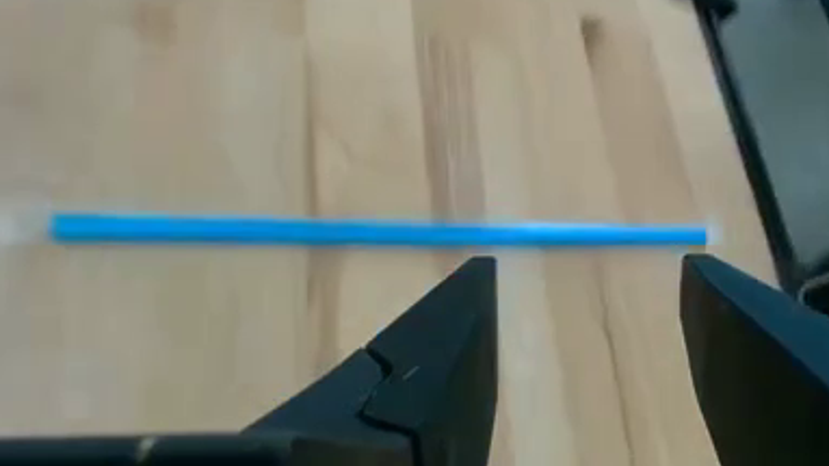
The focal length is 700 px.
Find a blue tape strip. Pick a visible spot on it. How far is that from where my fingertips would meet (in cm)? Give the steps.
Where the fingertips would meet: pixel (586, 280), depth ≈ 11.0 cm
Blue tape strip: pixel (375, 230), depth ≈ 25.3 cm
Ahead = object depth - fingertip depth = 25.3 - 11.0 = 14.3 cm
Right of the fingertips ≈ -6.2 cm
Down from the fingertips ≈ 0.7 cm
Distance = √(ahead² + right² + down²) = √(14.3² + (-6.2)² + 0.7²) = 15.6 cm
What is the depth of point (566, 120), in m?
0.328
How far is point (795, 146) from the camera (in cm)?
192.6
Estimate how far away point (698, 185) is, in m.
0.352
